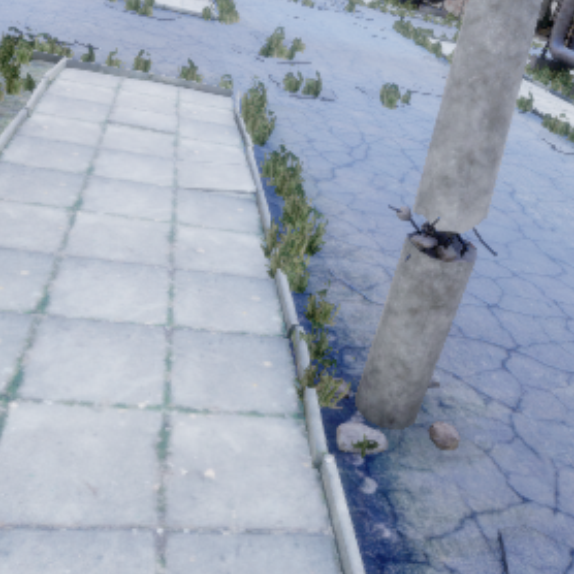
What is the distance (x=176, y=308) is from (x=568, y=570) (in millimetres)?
3519

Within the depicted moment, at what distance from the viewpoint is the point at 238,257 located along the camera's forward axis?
22.4 feet

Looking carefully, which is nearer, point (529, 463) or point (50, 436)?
point (50, 436)

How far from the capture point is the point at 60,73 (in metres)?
11.3

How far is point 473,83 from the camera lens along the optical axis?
3.97m

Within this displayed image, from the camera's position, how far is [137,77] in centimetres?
1203

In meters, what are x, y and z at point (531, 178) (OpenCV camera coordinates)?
(4.59, -2.04, 12.05)

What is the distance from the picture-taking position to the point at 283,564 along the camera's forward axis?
375cm

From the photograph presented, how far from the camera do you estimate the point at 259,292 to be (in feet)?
20.6

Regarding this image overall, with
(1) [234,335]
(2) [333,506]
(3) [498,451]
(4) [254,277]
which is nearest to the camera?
(2) [333,506]

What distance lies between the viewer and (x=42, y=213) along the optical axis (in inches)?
265

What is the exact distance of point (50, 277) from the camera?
5760 mm

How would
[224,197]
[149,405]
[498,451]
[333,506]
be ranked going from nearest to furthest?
[333,506] < [149,405] < [498,451] < [224,197]

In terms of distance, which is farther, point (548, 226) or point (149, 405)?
point (548, 226)

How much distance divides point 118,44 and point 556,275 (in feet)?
34.8

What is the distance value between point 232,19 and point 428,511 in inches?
744

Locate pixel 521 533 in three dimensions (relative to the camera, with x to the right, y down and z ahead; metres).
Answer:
(1.47, 1.54, 4.16)

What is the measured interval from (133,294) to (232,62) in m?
10.8

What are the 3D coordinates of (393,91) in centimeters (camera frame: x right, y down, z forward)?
(249, -456, 1504)

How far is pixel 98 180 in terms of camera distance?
7737 millimetres

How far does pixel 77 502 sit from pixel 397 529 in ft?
6.23

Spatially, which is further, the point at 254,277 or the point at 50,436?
the point at 254,277

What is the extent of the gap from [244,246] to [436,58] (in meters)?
19.2
